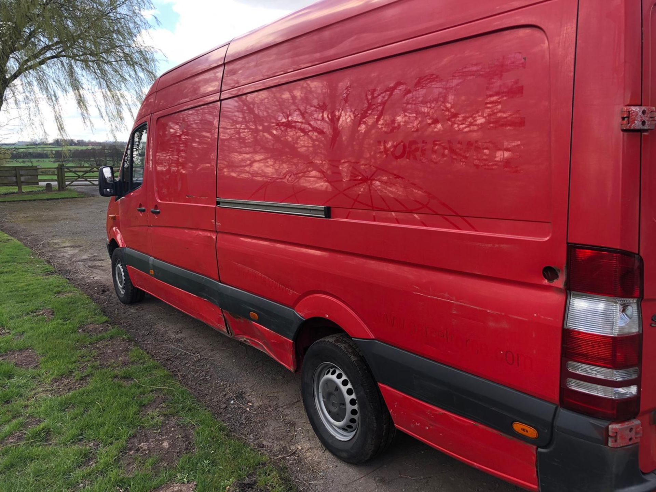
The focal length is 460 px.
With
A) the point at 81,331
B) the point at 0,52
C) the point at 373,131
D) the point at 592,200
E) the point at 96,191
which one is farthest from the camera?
the point at 96,191

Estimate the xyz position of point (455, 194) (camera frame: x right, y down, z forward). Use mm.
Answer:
(540, -220, 1934)

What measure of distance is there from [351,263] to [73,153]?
20217 millimetres

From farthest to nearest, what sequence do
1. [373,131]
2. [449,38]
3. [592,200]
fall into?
[373,131], [449,38], [592,200]

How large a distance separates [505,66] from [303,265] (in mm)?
1531

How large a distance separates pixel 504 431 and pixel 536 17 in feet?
5.26

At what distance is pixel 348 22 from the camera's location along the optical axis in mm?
2416

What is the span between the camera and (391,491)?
2473mm

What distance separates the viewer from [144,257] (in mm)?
4973

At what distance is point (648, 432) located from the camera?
1.70 m

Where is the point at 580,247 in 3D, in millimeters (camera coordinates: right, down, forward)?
(891, 5, 1606)

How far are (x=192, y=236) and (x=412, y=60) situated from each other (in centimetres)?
257

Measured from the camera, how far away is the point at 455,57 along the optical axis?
6.29ft

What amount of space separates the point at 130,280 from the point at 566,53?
5268mm

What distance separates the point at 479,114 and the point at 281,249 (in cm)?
155

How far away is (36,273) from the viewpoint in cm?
714

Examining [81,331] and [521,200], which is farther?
[81,331]

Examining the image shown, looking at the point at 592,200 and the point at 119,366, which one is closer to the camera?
the point at 592,200

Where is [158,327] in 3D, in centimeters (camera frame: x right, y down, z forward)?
(-186, 89, 499)

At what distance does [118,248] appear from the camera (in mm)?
5723

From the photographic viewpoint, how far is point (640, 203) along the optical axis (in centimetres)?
155

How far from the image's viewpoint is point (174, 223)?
423 centimetres
